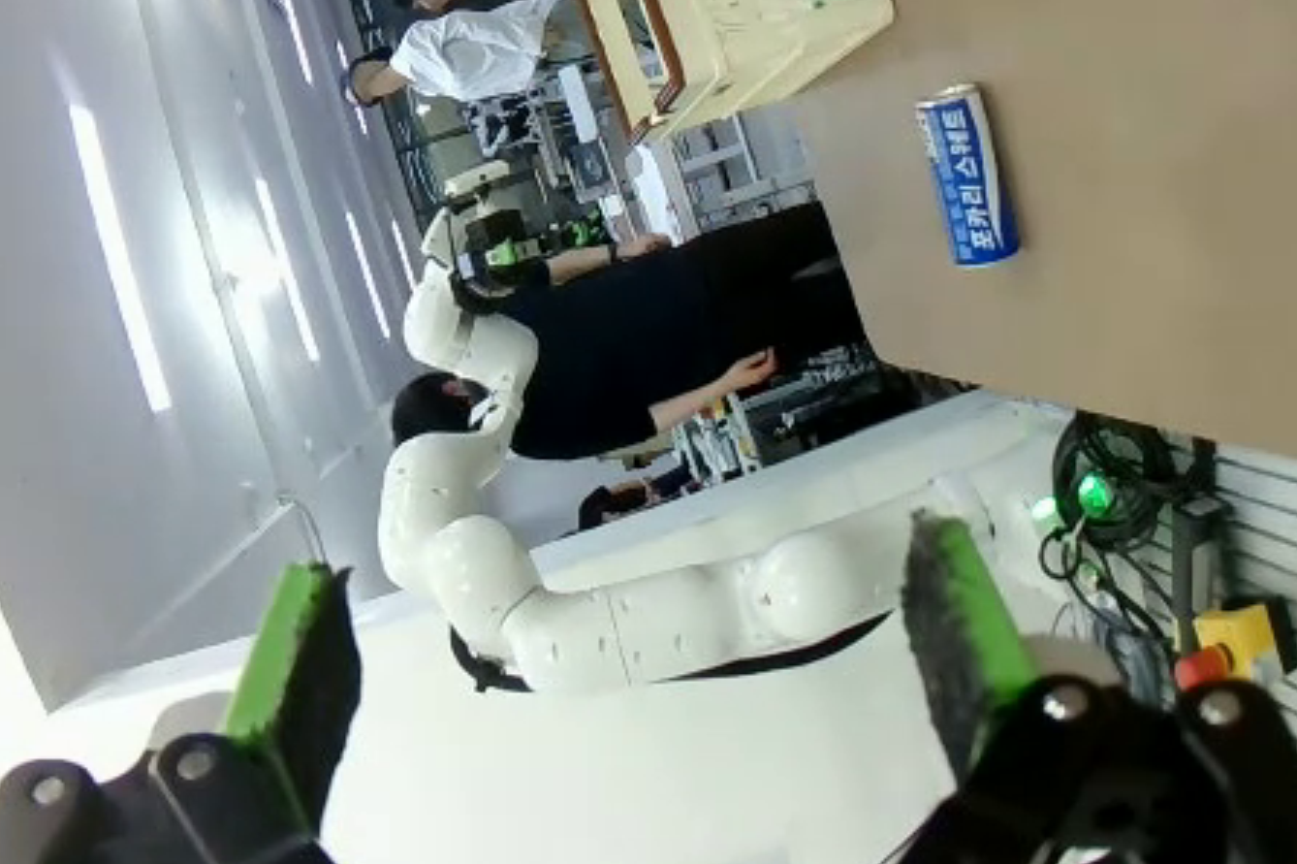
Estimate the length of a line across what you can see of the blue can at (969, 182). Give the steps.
Real size ~ 13.6 cm
Edges: (946, 91), (990, 263)
Size in the image = sqrt((990 - 946)**2 + (263 - 91)**2) = 178 px
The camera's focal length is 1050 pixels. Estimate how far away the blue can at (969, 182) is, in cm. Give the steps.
Distance = focal length * real size / size in the image = 1050 * 13.6 / 178 = 80.2 cm
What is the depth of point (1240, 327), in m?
0.539
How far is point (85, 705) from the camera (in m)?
1.911
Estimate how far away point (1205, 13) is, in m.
0.483
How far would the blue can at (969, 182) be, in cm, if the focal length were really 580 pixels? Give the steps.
Distance = focal length * real size / size in the image = 580 * 13.6 / 178 = 44.3 cm
